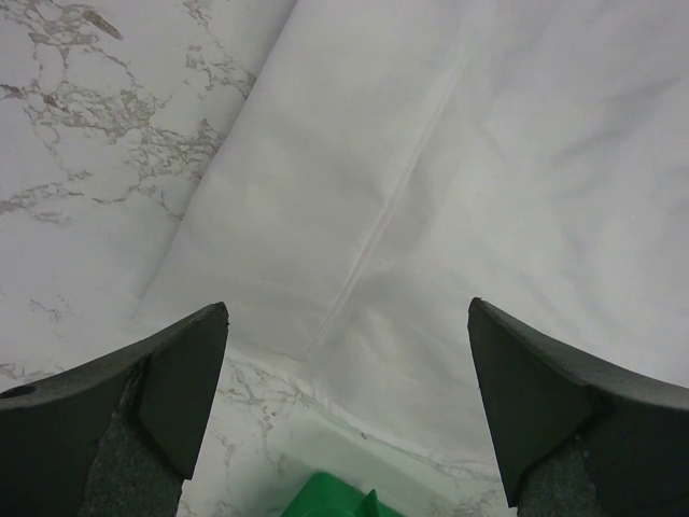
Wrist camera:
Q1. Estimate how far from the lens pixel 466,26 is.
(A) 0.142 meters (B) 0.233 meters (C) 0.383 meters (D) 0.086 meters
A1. (B)

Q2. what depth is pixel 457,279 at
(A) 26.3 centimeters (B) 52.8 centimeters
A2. (A)

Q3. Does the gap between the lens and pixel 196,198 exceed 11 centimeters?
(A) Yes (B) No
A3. (A)

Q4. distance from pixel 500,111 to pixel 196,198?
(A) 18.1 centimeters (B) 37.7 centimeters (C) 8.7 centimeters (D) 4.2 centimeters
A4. (A)

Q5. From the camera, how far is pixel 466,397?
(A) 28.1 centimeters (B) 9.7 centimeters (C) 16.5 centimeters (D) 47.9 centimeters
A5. (A)

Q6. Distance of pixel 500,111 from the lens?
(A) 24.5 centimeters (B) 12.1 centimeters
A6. (A)

